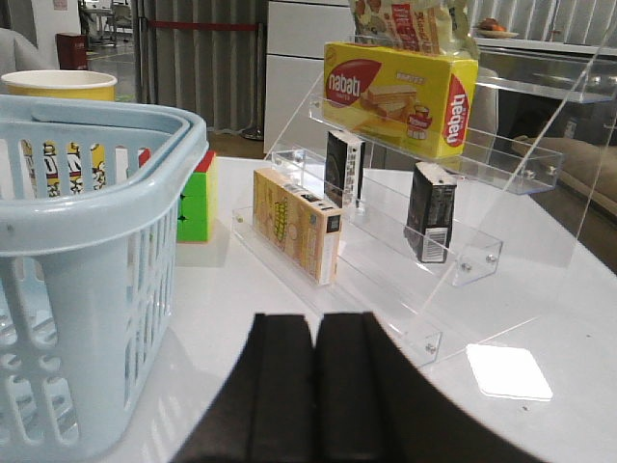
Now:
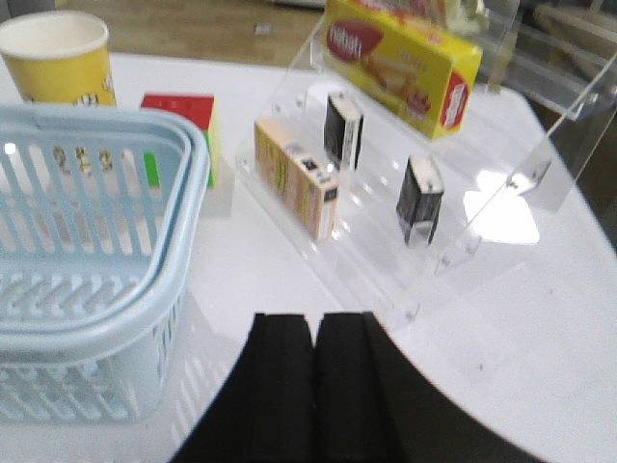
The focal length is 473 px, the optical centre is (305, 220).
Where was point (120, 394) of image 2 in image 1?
[70, 383]
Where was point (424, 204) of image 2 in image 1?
[436, 201]
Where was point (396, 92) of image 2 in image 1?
[396, 117]
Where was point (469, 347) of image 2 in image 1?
[506, 386]
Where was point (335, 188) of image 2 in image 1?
[337, 216]
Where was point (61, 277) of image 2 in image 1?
hidden
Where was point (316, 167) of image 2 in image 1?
[318, 200]
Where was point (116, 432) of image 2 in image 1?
out of view
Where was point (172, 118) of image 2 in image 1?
[169, 110]
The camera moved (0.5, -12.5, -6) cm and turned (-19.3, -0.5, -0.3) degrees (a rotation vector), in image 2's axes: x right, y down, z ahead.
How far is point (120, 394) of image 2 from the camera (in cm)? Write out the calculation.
Match in image 1: (70, 383)
Lens distortion: small
With the camera's turn undone = (70, 383) rotated by (19.3, 0.5, 0.3) degrees = (87, 216)
Shift in y = 216 - 394 = -178 px
Pixels from centre = 216 - 220 = -4 px
Depth = (focal length * move down - pixels from centre * move ahead) / shift = (473 * (-12.5) - (-4) * (-6)) / (-178) = (-5912.5 - 24) / (-178) = -5936.5 / (-178) = 33.4 cm
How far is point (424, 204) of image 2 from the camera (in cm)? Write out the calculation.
Match in image 1: (436, 201)
Lens distortion: small
With the camera's turn undone = (436, 201) rotated by (19.3, 0.5, 0.3) degrees = (451, 33)
Shift in y = 33 - 204 = -171 px
Pixels from centre = 33 - 220 = -187 px
Depth = (focal length * move down - pixels from centre * move ahead) / shift = (473 * (-12.5) - (-187) * (-6)) / (-171) = (-5912.5 - 1122) / (-171) = -7034.5 / (-171) = 41.1 cm
